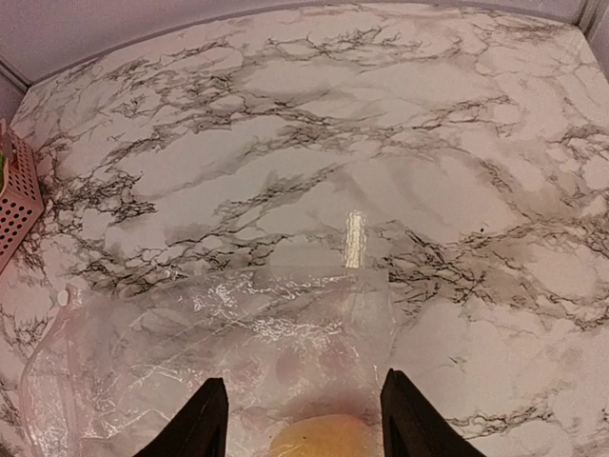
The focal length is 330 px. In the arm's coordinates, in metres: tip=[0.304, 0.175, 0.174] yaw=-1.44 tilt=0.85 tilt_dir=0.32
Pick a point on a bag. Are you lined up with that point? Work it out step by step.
Bag: pixel (297, 340)
Where the gripper would land, going straight down: (342, 362)
Error right in the picture: about -0.037 m
Error up in the picture: about 0.020 m
Picture right, in the arm's axes = (cos(yaw), sin(yaw)) = (cos(-1.44), sin(-1.44)) = (0.130, -0.991)
Picture up, in the arm's axes = (-sin(yaw), cos(yaw)) = (0.991, 0.130)
Move = error right * picture right + error up * picture up = -0.037 * (0.130, -0.991) + 0.020 * (0.991, 0.130) = (0.015, 0.039) m
New position = tip + move = (0.304, 0.175) + (0.015, 0.039) = (0.319, 0.214) m
Distance to move = sqrt(0.015^2 + 0.039^2) = 0.042 m
Lined up (within 0.02 m)? 0.042 >= 0.02, so no
